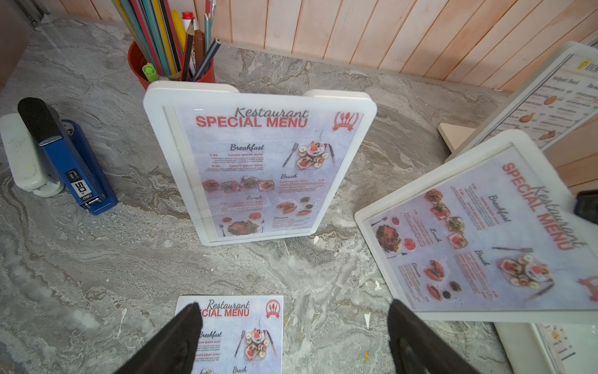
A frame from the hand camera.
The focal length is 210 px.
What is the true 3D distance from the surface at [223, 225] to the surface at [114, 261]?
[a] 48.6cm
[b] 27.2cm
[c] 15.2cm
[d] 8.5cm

c

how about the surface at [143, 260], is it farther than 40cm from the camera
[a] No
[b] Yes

a

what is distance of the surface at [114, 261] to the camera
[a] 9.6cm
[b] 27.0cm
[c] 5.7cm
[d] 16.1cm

b

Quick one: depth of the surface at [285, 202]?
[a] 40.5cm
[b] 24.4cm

b

